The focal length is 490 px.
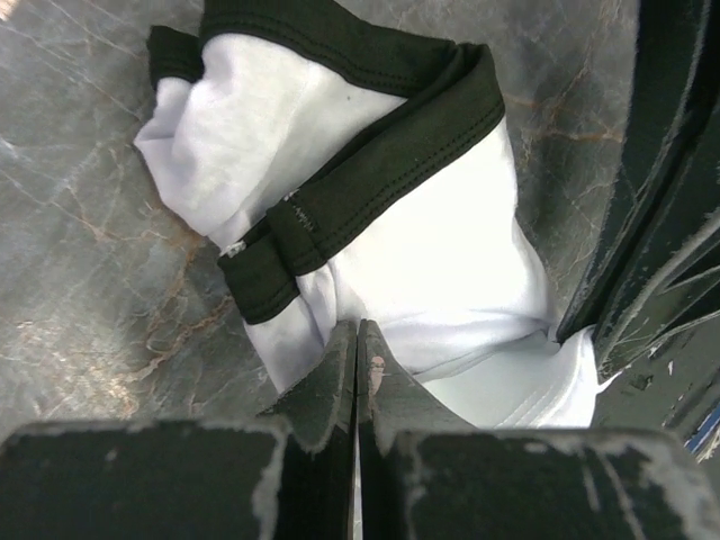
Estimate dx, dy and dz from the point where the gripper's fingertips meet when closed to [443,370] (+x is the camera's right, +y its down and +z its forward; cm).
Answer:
(2.8, 1.4, 0.9)

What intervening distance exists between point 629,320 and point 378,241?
0.079 metres

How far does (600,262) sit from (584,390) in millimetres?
40

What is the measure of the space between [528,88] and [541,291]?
7.9 centimetres

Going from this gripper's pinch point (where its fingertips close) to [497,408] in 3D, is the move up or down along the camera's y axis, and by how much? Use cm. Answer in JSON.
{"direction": "down", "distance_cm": 2.3}

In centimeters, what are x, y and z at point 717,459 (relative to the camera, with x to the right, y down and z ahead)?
(17.1, 9.1, 22.9)

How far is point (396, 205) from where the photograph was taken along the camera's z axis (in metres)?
0.141

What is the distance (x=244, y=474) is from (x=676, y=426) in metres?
0.252

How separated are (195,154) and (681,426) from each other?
0.780 ft

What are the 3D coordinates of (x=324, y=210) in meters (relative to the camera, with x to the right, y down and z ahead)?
(-0.009, -0.016, 0.131)

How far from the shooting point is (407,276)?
148 millimetres

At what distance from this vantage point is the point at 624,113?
20.5 centimetres

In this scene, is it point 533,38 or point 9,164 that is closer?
point 9,164

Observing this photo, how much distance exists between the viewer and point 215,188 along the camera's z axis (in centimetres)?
13.2

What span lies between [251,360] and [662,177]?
128 mm

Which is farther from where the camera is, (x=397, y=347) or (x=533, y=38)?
(x=533, y=38)

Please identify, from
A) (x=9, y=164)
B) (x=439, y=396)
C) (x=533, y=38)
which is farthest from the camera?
(x=533, y=38)

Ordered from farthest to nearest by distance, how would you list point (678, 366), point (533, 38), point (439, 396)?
point (678, 366)
point (533, 38)
point (439, 396)

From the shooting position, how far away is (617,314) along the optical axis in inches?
5.72

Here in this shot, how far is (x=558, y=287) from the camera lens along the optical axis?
0.194m

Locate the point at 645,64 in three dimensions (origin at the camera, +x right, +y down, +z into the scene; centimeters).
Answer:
(7.5, -5.4, 12.6)

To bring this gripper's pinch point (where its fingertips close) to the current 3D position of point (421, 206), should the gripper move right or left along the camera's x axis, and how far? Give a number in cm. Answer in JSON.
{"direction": "right", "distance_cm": 1.9}

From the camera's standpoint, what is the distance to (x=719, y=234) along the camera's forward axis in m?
0.129

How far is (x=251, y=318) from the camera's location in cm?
13.3

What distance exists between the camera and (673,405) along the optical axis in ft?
0.721

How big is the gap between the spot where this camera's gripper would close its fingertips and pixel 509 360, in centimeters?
5.2

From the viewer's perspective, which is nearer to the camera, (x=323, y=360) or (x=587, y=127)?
(x=323, y=360)
